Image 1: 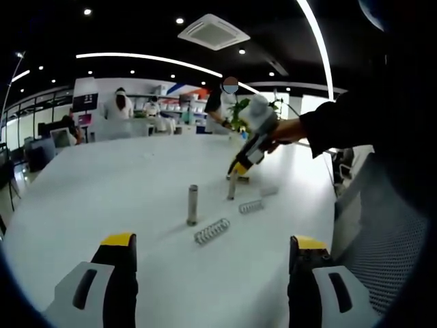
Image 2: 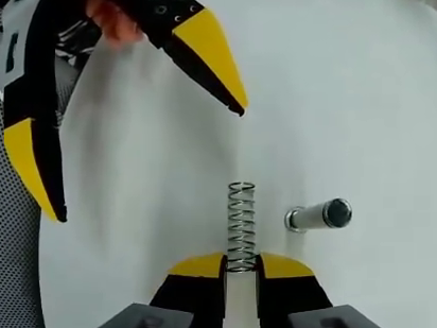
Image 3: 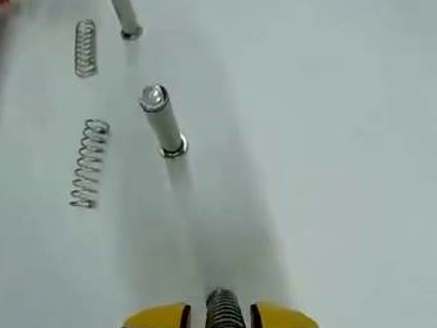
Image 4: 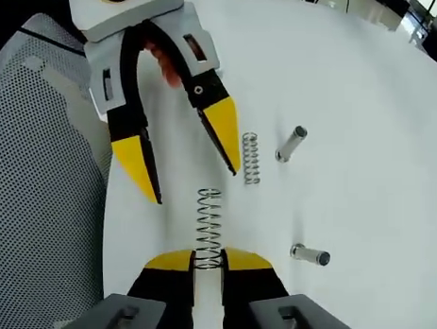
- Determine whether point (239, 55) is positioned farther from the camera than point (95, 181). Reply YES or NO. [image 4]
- YES
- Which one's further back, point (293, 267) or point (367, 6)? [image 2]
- point (367, 6)
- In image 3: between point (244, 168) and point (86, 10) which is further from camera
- point (86, 10)
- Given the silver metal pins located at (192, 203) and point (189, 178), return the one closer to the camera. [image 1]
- the silver metal pins located at (192, 203)
